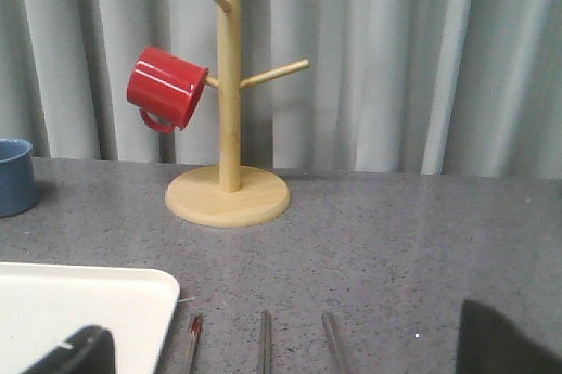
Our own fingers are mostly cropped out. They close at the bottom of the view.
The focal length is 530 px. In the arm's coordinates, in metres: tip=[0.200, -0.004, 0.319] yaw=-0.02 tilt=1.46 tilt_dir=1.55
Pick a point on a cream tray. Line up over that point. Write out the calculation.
Cream tray: pixel (35, 312)
Spot straight below the gripper: below the image
Offset right in the image ≈ -0.210 m
Offset up in the image ≈ 0.269 m
Image right, in the arm's axes = (cos(yaw), sin(yaw)) = (cos(-0.02), sin(-0.02)) = (1.000, -0.020)
Image up, in the arm's axes = (-sin(yaw), cos(yaw)) = (0.020, 1.000)
Move = offset right × image right + offset up × image up = -0.210 × (1.000, -0.020) + 0.269 × (0.020, 1.000) = (-0.205, 0.273) m
Goal = tip + move = (0.200, -0.004) + (-0.205, 0.273) = (-0.005, 0.269) m
Length of the move = √((-0.205)² + 0.273²) = 0.341 m
Lined up already (within 0.02 m)? 0.341 ≥ 0.02, so no
